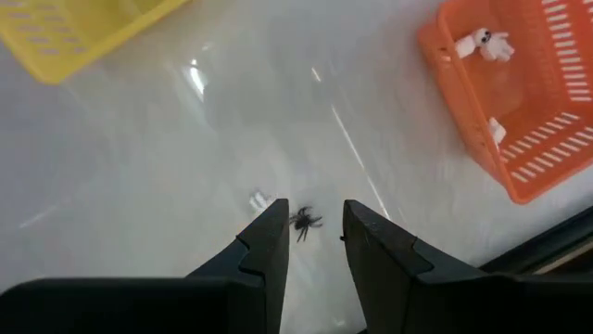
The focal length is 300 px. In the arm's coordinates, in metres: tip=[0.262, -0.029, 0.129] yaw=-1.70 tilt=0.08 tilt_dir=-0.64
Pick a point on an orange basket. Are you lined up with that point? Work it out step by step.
Orange basket: pixel (506, 88)
Where the gripper would land: (301, 139)
Gap right in the image ~ 0.166 m
Gap up in the image ~ 0.040 m
Image right, in the arm's axes = (cos(yaw), sin(yaw)) = (cos(-1.70), sin(-1.70)) = (-0.129, -0.992)
Image up, in the arm's axes = (-sin(yaw), cos(yaw)) = (0.992, -0.129)
Move = gap right * image right + gap up * image up = 0.166 * (-0.129, -0.992) + 0.040 * (0.992, -0.129) = (0.018, -0.170) m
New position = tip + move = (0.262, -0.029) + (0.018, -0.170) = (0.280, -0.199) m
Length of the move = sqrt(0.018**2 + (-0.170)**2) = 0.171 m
Lined up (within 0.02 m)? 0.171 >= 0.02, so no
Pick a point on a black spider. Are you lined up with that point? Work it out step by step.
Black spider: pixel (303, 223)
Where the gripper would land: (301, 139)
Gap right in the image ~ 0.002 m
Gap up in the image ~ -0.074 m
Image right, in the arm's axes = (cos(yaw), sin(yaw)) = (cos(-1.70), sin(-1.70)) = (-0.129, -0.992)
Image up, in the arm's axes = (-sin(yaw), cos(yaw)) = (0.992, -0.129)
Move = gap right * image right + gap up * image up = 0.002 * (-0.129, -0.992) + (-0.074) * (0.992, -0.129) = (-0.074, 0.008) m
New position = tip + move = (0.262, -0.029) + (-0.074, 0.008) = (0.188, -0.021) m
Length of the move = sqrt((-0.074)**2 + 0.008**2) = 0.074 m
Lined up (within 0.02 m)? 0.074 >= 0.02, so no
